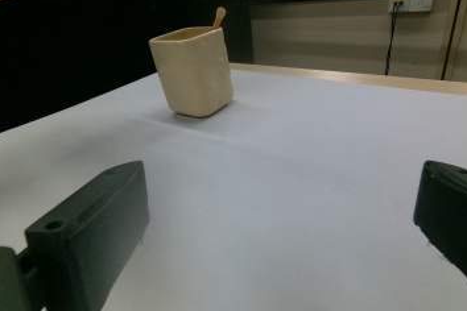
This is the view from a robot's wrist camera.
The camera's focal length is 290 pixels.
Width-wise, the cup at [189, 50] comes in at 0.098 m.
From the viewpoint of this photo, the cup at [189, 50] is 0.357 m away.
